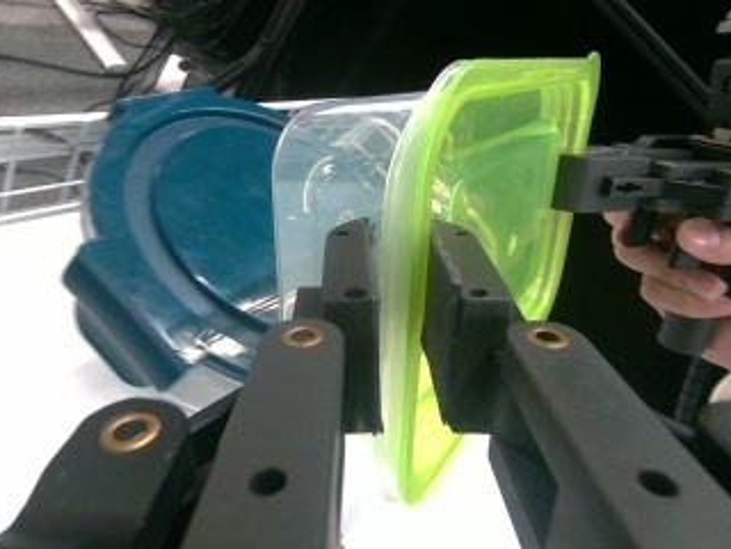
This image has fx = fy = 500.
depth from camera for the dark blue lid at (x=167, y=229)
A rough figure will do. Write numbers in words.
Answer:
one hundred sixty-six millimetres
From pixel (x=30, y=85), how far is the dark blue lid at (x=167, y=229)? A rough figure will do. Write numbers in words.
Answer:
one thousand four hundred twenty-six millimetres
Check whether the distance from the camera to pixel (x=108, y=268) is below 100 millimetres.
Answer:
no
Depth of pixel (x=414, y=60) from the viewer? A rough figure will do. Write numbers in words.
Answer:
one thousand thirty-eight millimetres
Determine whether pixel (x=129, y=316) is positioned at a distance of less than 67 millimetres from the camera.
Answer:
no
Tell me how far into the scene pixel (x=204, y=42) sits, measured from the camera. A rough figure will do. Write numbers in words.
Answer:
one thousand three hundred thirty-seven millimetres
